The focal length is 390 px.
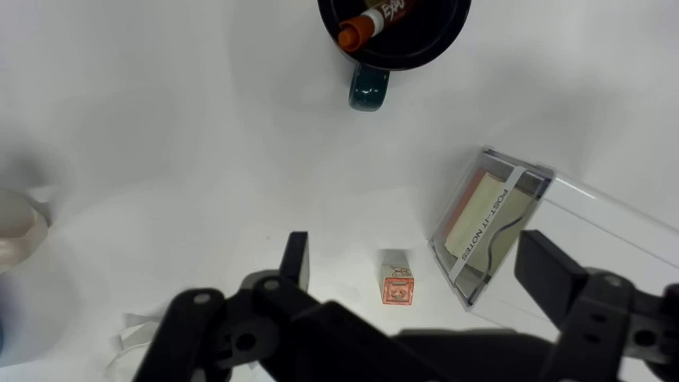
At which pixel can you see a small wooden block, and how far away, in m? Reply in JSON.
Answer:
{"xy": [397, 284], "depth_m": 0.391}

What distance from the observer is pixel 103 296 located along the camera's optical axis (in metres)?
0.421

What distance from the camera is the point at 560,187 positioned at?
0.254 metres

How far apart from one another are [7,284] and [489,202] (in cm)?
49.3

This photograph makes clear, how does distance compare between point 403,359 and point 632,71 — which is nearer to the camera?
point 403,359

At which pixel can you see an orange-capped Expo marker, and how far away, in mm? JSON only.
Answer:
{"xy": [366, 29], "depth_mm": 255}

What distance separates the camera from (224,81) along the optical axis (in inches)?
14.25

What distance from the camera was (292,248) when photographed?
14.1 cm

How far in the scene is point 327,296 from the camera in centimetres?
42.9

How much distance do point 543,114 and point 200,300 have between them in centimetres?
37.2

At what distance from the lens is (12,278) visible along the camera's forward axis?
1.353 ft

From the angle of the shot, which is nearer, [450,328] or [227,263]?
[227,263]

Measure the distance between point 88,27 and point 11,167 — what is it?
0.524 feet

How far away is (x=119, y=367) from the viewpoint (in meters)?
0.421

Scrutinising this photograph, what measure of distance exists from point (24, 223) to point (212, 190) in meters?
0.167

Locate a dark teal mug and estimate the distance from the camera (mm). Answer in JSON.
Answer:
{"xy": [368, 90], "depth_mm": 290}

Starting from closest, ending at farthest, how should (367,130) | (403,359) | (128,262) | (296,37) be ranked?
(403,359) → (296,37) → (367,130) → (128,262)

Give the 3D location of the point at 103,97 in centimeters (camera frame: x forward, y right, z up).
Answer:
(36.4, -22.4, 9.0)

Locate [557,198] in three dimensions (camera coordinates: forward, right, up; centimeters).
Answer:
(25.6, 14.1, -0.3)

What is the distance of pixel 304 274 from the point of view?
0.137 metres
